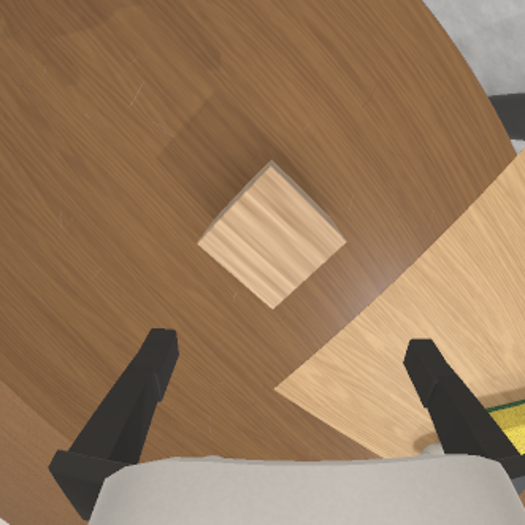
left/right distance from the fingertips to the surface at (237,224)
I need it in cm. A rough figure will do.
Left 3 cm
Give the two-axis move, ignoring depth, that centers the gripper on the surface at (403,384). I need it in cm. A rough figure will do.
Right 11 cm, then down 14 cm
What's the distance from my viewpoint to the block @ (272,235)? I need it in cm. A rough figure will do.
Approximately 18 cm
Is the surface at (387,268) on the gripper's right or left side?
Right
